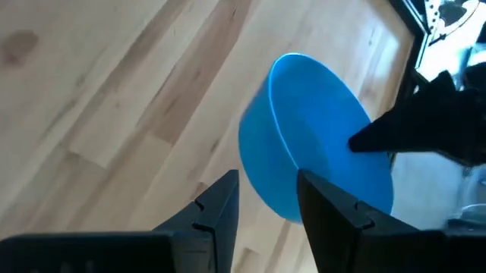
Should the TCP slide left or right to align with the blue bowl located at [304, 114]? Should be right.
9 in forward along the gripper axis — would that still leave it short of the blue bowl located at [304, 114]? no
